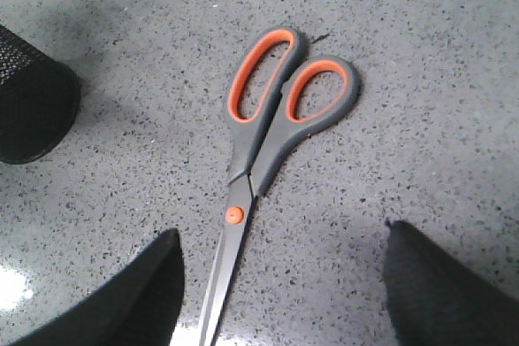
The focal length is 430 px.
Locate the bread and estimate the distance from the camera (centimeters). I don't see any bread in this image.
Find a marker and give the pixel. No marker in view, so I can't say.
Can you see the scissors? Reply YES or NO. YES
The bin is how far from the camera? 29.3 cm
